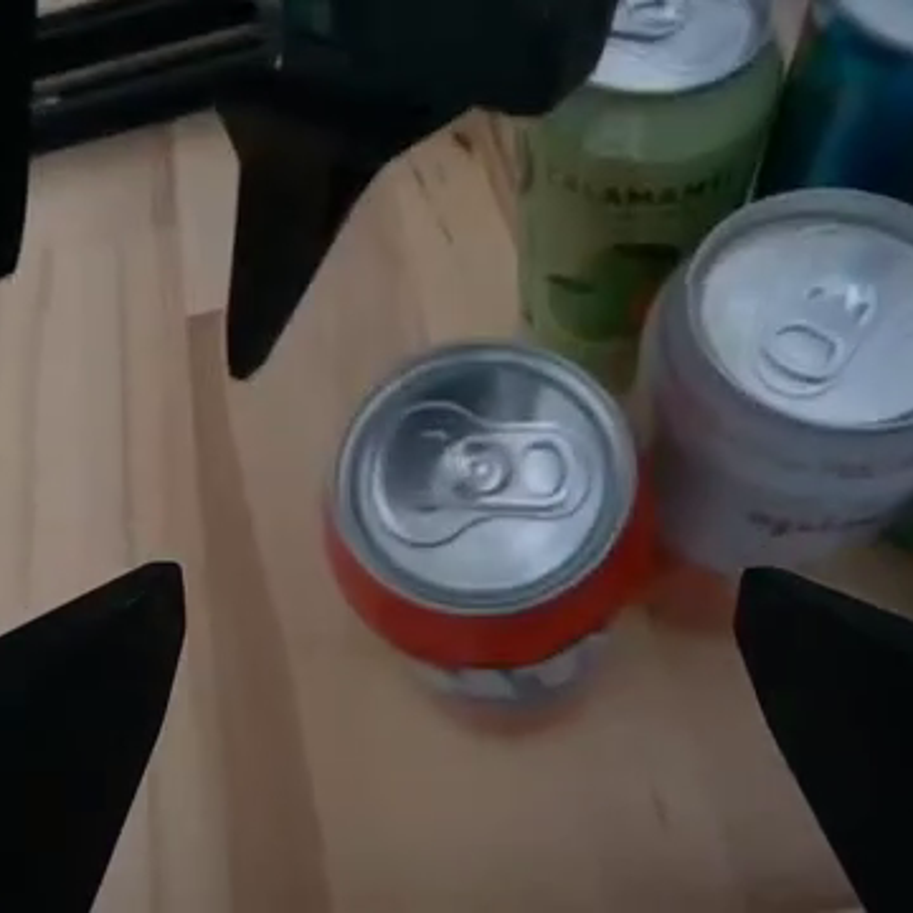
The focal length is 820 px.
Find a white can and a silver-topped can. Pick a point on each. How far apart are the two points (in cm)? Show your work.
White can: at (828, 320), depth ~ 15.1 cm
Silver-topped can: at (488, 549), depth ~ 14.9 cm
Difference in the image plane ~ 7.6 cm
Depth difference = 15.1 - 14.9 = 0.2 cm
Total distance = sqrt(difference in the image plane**2 + depth difference**2) = sqrt(7.6**2 + 0.2**2) = 7.6 cm
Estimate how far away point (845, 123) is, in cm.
18.3
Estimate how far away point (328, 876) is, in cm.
23.3
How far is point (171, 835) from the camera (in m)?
0.244
